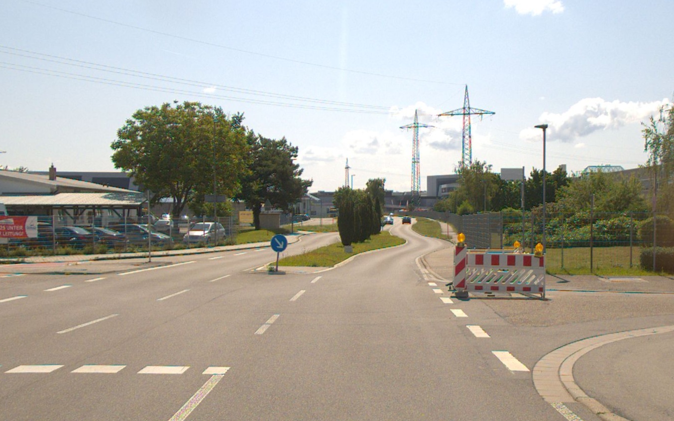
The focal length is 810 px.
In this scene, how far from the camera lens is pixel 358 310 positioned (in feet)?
51.9

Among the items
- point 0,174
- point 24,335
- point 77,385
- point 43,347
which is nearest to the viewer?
point 77,385

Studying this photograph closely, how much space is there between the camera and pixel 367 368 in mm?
9279

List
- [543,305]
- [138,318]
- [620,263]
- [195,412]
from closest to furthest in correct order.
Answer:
1. [195,412]
2. [138,318]
3. [543,305]
4. [620,263]

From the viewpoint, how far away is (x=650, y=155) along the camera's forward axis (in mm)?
32160

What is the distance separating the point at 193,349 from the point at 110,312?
5.41 metres

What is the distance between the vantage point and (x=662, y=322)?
14241 millimetres

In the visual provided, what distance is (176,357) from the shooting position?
1003 centimetres

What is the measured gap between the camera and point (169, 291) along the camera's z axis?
20.4m

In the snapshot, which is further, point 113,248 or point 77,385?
point 113,248

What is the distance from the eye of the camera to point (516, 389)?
801 cm

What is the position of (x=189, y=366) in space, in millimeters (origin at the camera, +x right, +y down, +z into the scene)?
(-1693, 1712, 9368)

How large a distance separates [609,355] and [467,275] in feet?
46.8

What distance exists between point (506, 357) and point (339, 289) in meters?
11.5

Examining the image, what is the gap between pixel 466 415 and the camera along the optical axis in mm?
7000

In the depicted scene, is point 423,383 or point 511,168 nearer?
point 423,383

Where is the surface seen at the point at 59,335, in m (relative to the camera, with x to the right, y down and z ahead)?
(-4.10, 1.77, 12.11)

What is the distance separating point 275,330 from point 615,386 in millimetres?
6115

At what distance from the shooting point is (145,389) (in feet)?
26.2

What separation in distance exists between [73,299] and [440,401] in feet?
43.0

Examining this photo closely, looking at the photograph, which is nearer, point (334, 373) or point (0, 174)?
point (334, 373)

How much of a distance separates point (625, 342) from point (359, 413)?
6207 mm

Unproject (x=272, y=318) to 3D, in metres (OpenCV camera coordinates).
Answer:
(-1.15, 1.84, 14.51)
